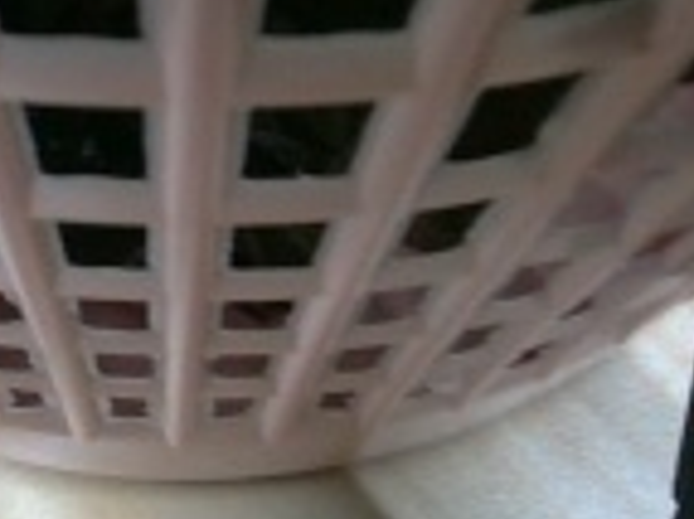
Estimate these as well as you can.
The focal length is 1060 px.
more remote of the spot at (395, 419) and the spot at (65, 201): The spot at (395, 419)
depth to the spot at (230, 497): 13.1 cm
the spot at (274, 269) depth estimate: 6.7 cm
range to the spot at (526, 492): 13.7 cm
